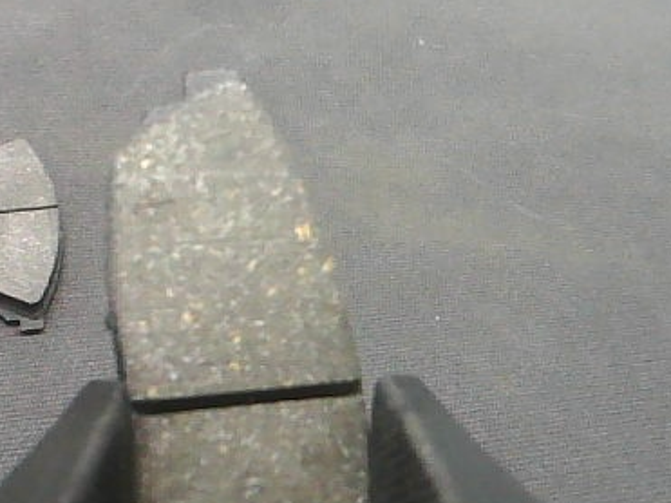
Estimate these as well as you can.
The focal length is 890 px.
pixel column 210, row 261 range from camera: 12.6 cm
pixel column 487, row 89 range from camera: 57.3 cm
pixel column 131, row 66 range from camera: 51.0 cm
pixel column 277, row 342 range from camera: 12.1 cm
